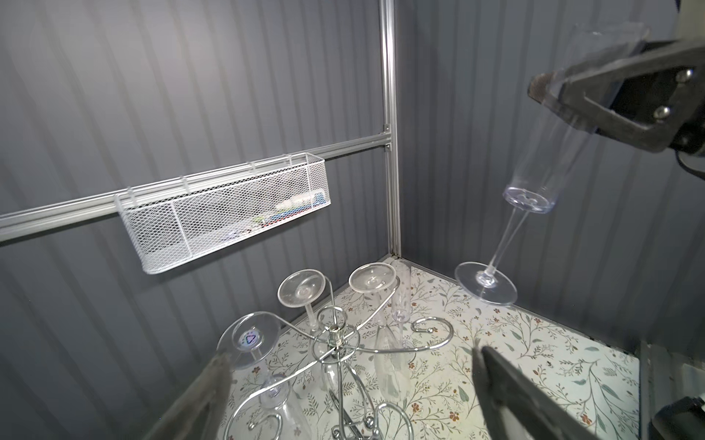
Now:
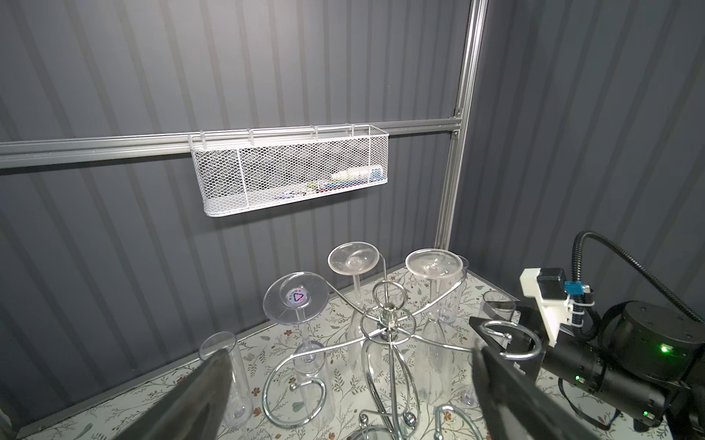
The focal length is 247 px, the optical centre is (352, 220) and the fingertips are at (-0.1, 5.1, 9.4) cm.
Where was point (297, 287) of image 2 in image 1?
[249, 329]
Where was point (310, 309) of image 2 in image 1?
[265, 347]
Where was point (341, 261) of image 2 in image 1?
[290, 293]
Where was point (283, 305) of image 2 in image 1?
[237, 350]
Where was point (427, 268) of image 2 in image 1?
[368, 283]
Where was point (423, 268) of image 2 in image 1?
[365, 284]
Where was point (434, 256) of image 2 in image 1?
[373, 270]
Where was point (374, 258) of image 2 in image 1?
[321, 284]
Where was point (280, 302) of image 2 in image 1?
[234, 348]
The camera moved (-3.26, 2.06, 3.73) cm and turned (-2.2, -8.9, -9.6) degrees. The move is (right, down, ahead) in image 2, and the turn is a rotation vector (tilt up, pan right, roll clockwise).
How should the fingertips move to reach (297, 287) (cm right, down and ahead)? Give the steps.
Match in image 1: (249, 329)
Lens distortion: small
Corrected for the turn = (249, 329) rotated by (2.2, 8.9, 9.6) degrees = (278, 298)
Shift in x = 278 - 297 = -19 px
Pixels from centre = 278 - 352 = -74 px
Depth = (focal length * move right - pixels from centre * move ahead) / shift = (247 * (-3.26) - (-74) * 3.73) / (-19) = (-805.22 - (-276.02)) / (-19) = -529.2 / (-19) = 27.9 cm
Right of the camera ~ -6.2 cm
Down from the camera ~ 7.1 cm
From the fingertips = (right, down, depth) - fingertips = (-6.2, 7.1, 27.9) - (-0.1, 5.1, 9.4) = (-6.1, 2.0, 18.5) cm
Between the fingers? no
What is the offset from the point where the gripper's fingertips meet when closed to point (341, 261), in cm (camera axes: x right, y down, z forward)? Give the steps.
Match in image 1: (290, 293)
Lens distortion: small
Corrected for the turn = (290, 293) rotated by (2.2, 8.9, 9.6) degrees = (320, 273)
Shift in x = 320 - 341 = -21 px
Pixels from centre = 320 - 352 = -32 px
Depth = (focal length * move right - pixels from centre * move ahead) / shift = (247 * (-3.26) - (-32) * 3.73) / (-21) = (-805.22 - (-119.36)) / (-21) = -685.86 / (-21) = 32.7 cm
Right of the camera ~ -1.5 cm
Down from the camera ~ 5.1 cm
From the fingertips = (right, down, depth) - fingertips = (-1.5, 5.1, 32.7) - (-0.1, 5.1, 9.4) = (-1.4, 0.0, 23.3) cm
Between the fingers? no
